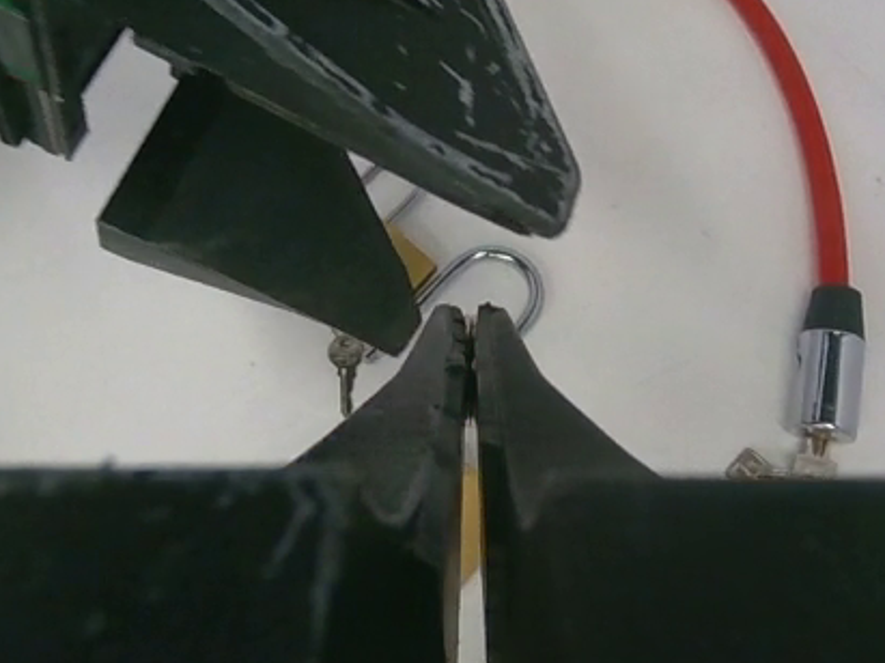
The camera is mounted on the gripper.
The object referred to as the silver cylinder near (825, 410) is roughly 4cm long.
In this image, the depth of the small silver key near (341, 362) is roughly 35cm.
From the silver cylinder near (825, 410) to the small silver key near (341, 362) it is 19cm.
